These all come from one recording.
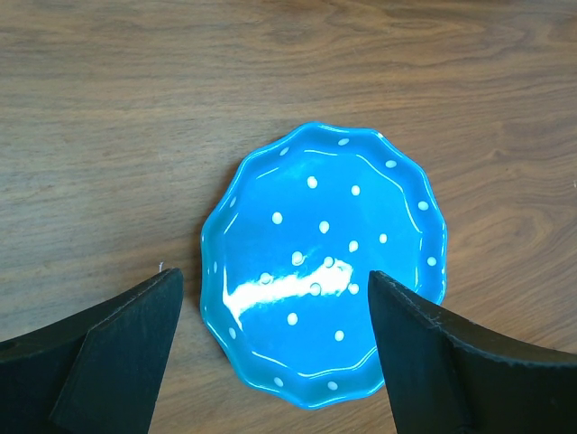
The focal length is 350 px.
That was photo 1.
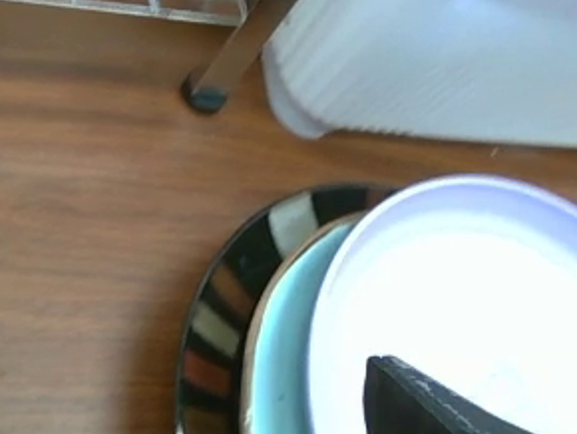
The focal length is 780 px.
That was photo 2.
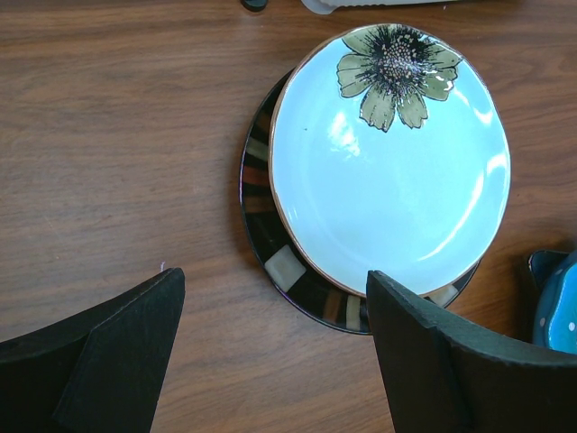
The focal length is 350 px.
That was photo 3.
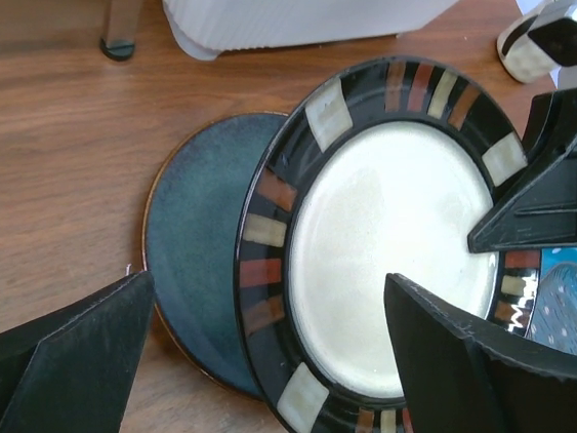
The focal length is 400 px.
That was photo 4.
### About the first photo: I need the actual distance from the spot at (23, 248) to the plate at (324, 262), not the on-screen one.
18.4cm

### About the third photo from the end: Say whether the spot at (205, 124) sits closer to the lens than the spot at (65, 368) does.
no

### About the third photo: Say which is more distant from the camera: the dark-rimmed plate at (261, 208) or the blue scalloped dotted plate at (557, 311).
the blue scalloped dotted plate

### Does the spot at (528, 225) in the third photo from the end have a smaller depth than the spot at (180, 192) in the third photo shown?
no

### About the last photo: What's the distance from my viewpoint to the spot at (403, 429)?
21.9cm

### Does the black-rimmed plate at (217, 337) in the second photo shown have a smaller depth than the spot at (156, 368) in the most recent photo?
no

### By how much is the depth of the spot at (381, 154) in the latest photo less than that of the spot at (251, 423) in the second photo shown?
3.8cm

